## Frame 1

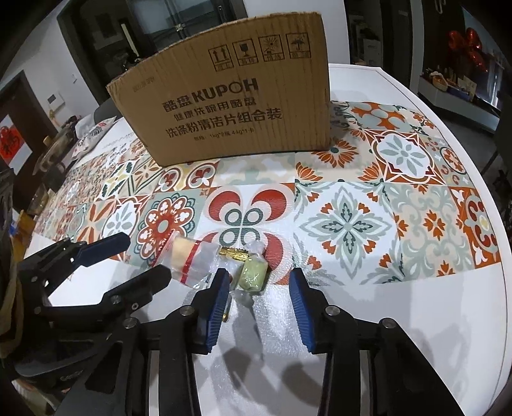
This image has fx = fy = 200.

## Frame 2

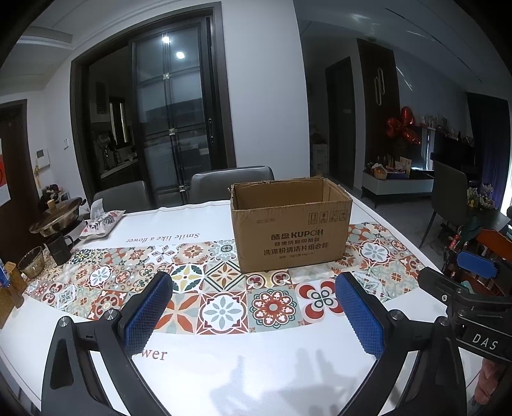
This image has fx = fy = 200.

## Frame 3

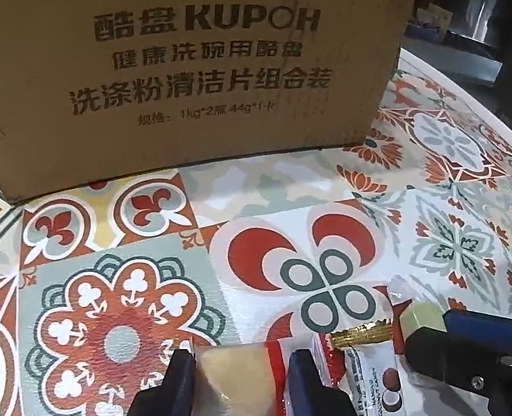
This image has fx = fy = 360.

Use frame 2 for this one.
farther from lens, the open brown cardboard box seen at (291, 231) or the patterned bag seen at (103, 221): the patterned bag
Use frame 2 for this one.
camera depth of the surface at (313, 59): 2.670 m
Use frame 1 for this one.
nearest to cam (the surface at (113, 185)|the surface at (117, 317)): the surface at (117, 317)
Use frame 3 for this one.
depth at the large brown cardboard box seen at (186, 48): 0.148 m
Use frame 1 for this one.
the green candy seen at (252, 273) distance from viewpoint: 0.139 m
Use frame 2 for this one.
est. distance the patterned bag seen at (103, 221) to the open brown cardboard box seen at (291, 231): 0.696 m
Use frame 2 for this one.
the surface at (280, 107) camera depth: 1.295 m
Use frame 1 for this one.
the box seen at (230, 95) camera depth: 0.154 m
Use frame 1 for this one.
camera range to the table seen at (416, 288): 0.108 m
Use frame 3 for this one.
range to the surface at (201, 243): 0.163 m
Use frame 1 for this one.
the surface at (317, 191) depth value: 0.175 m
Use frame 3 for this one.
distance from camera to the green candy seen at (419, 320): 0.131 m
